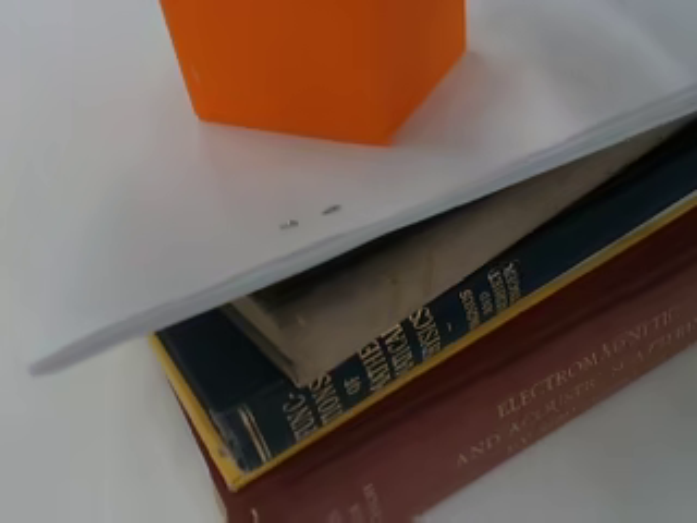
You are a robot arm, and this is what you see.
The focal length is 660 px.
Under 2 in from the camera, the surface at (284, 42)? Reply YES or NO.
NO.
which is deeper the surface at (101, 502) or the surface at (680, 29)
The surface at (101, 502).
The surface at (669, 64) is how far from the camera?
5.8 in.
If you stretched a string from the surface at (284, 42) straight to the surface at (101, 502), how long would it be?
7.3 in.
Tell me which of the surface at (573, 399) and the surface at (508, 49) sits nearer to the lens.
The surface at (508, 49).
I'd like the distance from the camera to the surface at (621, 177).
7.5 in.
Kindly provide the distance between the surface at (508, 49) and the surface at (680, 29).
1.6 in.
